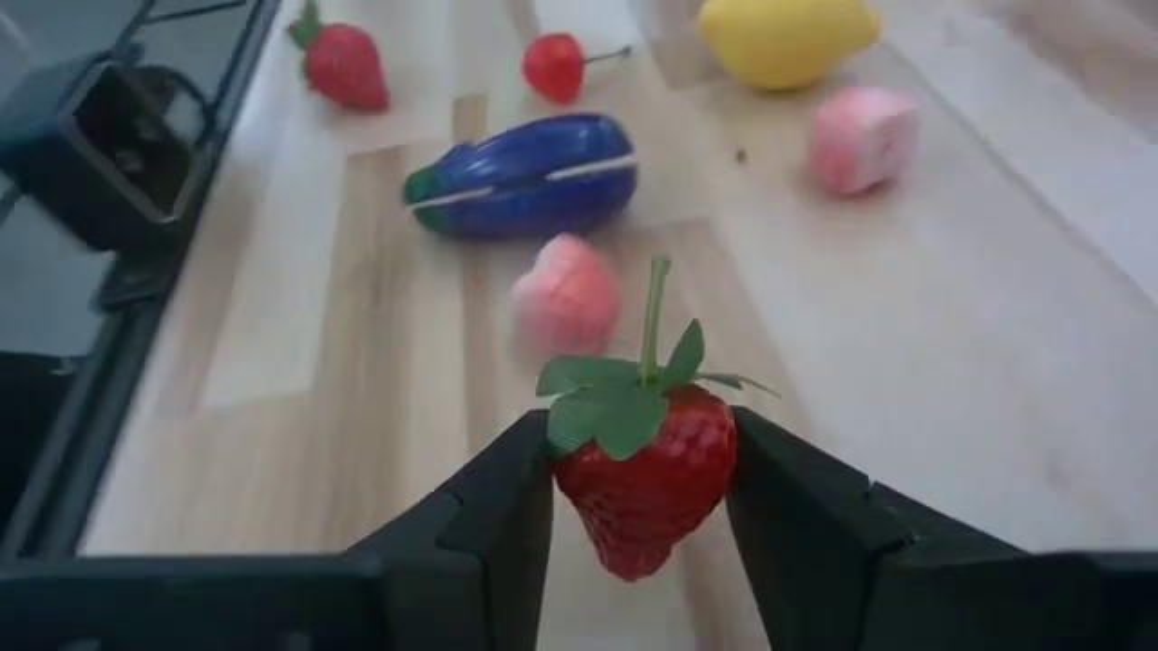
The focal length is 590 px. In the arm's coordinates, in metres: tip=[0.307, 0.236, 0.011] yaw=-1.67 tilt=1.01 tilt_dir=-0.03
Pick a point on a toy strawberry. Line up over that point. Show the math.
Toy strawberry: at (645, 474)
Spot straight below the gripper: (638, 428)
Gap right in the picture ~ 0.001 m
Gap up in the picture ~ -0.014 m
Picture right, in the arm's axes = (cos(yaw), sin(yaw)) = (cos(-1.67), sin(-1.67)) = (-0.099, -0.995)
Picture up, in the arm's axes = (-sin(yaw), cos(yaw)) = (0.995, -0.099)
Move = gap right * picture right + gap up * picture up = 0.001 * (-0.099, -0.995) + (-0.014) * (0.995, -0.099) = (-0.014, 0.000) m
New position = tip + move = (0.307, 0.236) + (-0.014, 0.000) = (0.293, 0.236) m
Distance to move = sqrt((-0.014)**2 + 0.000**2) = 0.014 m
Lined up already (within 0.02 m)? 0.014 < 0.02, so yes
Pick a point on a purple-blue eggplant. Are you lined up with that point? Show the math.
Purple-blue eggplant: at (522, 176)
Spot straight below the gripper: (638, 428)
Gap right in the picture ~ -0.029 m
Gap up in the picture ~ 0.088 m
Picture right, in the arm's axes = (cos(yaw), sin(yaw)) = (cos(-1.67), sin(-1.67)) = (-0.099, -0.995)
Picture up, in the arm's axes = (-sin(yaw), cos(yaw)) = (0.995, -0.099)
Move = gap right * picture right + gap up * picture up = -0.029 * (-0.099, -0.995) + 0.088 * (0.995, -0.099) = (0.090, 0.020) m
New position = tip + move = (0.307, 0.236) + (0.090, 0.020) = (0.397, 0.256) m
Distance to move = sqrt(0.090**2 + 0.020**2) = 0.092 m
Lined up (within 0.02 m)? 0.092 >= 0.02, so no
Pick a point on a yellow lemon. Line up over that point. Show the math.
Yellow lemon: at (786, 37)
Spot straight below the gripper: (638, 428)
Gap right in the picture ~ 0.060 m
Gap up in the picture ~ 0.149 m
Picture right, in the arm's axes = (cos(yaw), sin(yaw)) = (cos(-1.67), sin(-1.67)) = (-0.099, -0.995)
Picture up, in the arm's axes = (-sin(yaw), cos(yaw)) = (0.995, -0.099)
Move = gap right * picture right + gap up * picture up = 0.060 * (-0.099, -0.995) + 0.149 * (0.995, -0.099) = (0.142, -0.074) m
New position = tip + move = (0.307, 0.236) + (0.142, -0.074) = (0.449, 0.162) m
Distance to move = sqrt(0.142**2 + (-0.074)**2) = 0.160 m
Lined up already (within 0.02 m)? 0.160 >= 0.02, so no
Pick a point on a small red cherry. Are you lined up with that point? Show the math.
Small red cherry: at (554, 66)
Spot straight below the gripper: (638, 428)
Gap right in the picture ~ -0.022 m
Gap up in the picture ~ 0.164 m
Picture right, in the arm's axes = (cos(yaw), sin(yaw)) = (cos(-1.67), sin(-1.67)) = (-0.099, -0.995)
Picture up, in the arm's axes = (-sin(yaw), cos(yaw)) = (0.995, -0.099)
Move = gap right * picture right + gap up * picture up = -0.022 * (-0.099, -0.995) + 0.164 * (0.995, -0.099) = (0.165, 0.006) m
New position = tip + move = (0.307, 0.236) + (0.165, 0.006) = (0.472, 0.242) m
Distance to move = sqrt(0.165**2 + 0.006**2) = 0.165 m
Lined up (within 0.02 m)? 0.165 >= 0.02, so no
